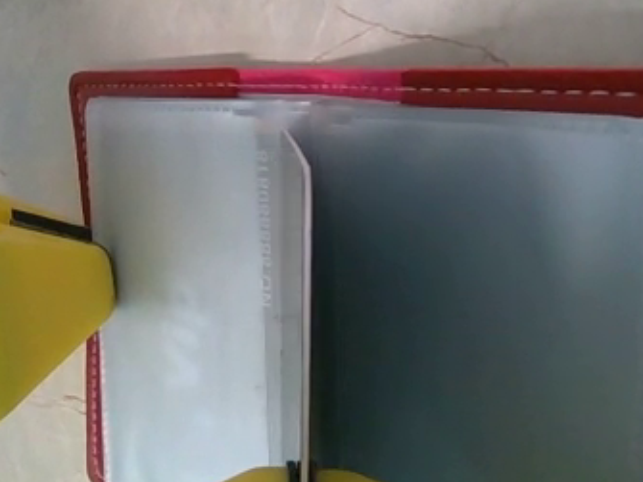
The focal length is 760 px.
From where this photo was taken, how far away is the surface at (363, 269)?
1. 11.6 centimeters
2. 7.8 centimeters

1.

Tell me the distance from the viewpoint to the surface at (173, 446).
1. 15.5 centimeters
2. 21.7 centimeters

1.

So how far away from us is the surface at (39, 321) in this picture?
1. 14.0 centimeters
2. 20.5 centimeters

1.

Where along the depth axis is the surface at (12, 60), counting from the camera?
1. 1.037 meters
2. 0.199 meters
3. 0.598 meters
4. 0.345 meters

2.

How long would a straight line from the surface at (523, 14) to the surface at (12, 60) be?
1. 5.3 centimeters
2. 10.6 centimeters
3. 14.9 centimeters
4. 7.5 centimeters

3.

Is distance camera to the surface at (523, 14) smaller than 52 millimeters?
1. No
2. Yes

1.

